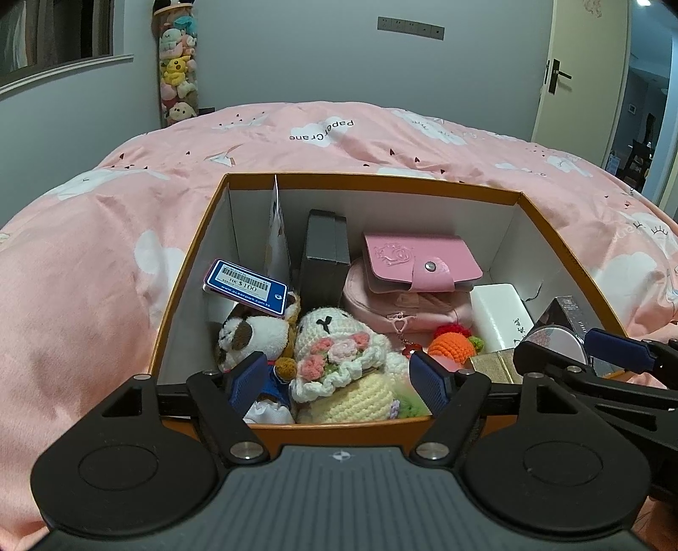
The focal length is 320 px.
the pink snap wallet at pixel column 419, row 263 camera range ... 27 centimetres
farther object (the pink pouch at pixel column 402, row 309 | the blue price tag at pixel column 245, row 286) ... the pink pouch
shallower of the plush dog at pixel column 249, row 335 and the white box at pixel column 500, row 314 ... the plush dog
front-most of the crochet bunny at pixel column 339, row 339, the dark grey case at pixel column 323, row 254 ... the crochet bunny
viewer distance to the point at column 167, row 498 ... 4 centimetres
